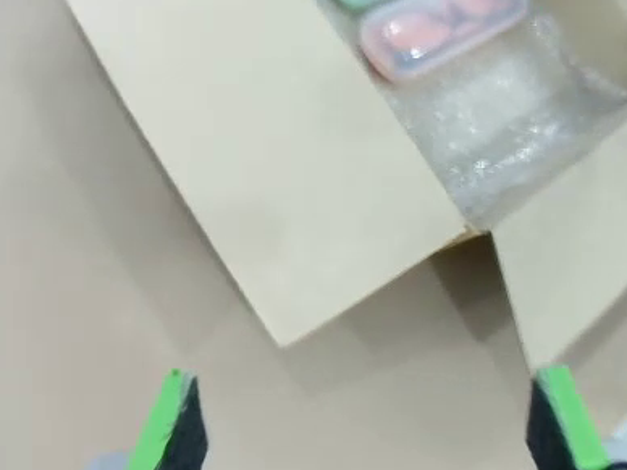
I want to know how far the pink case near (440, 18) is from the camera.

0.456 meters.

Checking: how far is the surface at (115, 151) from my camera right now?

0.389 meters.

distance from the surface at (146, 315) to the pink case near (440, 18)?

0.327 meters.

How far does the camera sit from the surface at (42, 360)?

0.349 meters.

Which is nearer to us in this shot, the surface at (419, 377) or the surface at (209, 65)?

The surface at (209, 65).

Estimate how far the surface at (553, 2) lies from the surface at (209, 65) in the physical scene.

0.328 meters.

